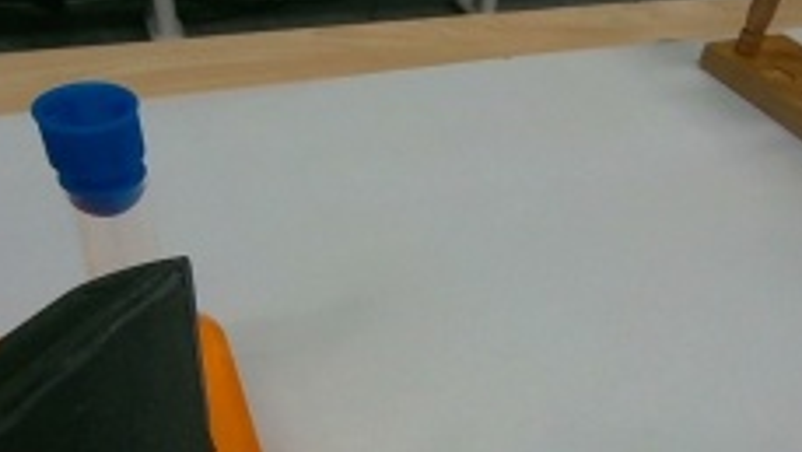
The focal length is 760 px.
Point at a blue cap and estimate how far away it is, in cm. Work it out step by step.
Location: (85, 110)
Edge pixels: (78, 87), (122, 212)
Apparent size = √((122 - 78)² + (212 - 87)²) = 133 px
Physical size ≈ 2.3 cm
Distance = focal length · physical size / apparent size = 760 · 2.3 / 133 = 13.1 cm
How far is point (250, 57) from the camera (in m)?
0.430
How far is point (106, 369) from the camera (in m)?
0.069
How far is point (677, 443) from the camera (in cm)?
24.3
